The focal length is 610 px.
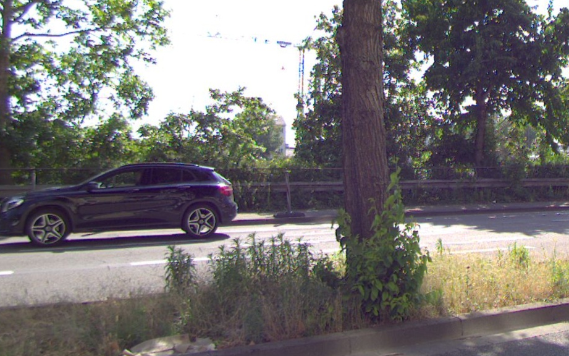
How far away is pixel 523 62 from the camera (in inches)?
802

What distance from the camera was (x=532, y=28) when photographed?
65.4 ft

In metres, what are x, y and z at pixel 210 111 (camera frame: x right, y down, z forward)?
(-2.26, -2.07, 20.27)

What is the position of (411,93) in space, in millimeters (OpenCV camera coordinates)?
(5582, -3593, 26346)

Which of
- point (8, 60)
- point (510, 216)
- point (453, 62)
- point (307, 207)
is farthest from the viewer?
point (453, 62)

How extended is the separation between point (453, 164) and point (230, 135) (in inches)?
313

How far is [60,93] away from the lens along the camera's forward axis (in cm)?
2267

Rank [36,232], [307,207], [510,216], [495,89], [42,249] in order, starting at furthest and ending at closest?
[495,89] > [307,207] > [510,216] > [36,232] > [42,249]

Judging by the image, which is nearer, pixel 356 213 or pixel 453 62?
pixel 356 213

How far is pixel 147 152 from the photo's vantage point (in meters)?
19.1

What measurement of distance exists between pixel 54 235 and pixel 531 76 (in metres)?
18.8

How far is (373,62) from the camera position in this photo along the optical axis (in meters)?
5.84

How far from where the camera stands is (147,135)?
19413 mm

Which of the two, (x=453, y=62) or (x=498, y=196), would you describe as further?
(x=453, y=62)

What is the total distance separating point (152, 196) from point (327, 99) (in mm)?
11027

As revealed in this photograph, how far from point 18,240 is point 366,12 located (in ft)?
27.2

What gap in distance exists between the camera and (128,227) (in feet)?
44.9

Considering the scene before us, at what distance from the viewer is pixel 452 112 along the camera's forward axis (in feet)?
81.3

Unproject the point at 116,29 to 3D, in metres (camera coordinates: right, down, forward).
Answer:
(-5.45, -4.80, 21.66)

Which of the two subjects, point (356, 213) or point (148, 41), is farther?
point (148, 41)

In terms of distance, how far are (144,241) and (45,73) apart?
10.8 metres

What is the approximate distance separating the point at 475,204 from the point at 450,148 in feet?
18.0

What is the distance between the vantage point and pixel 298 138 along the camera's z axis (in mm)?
22583
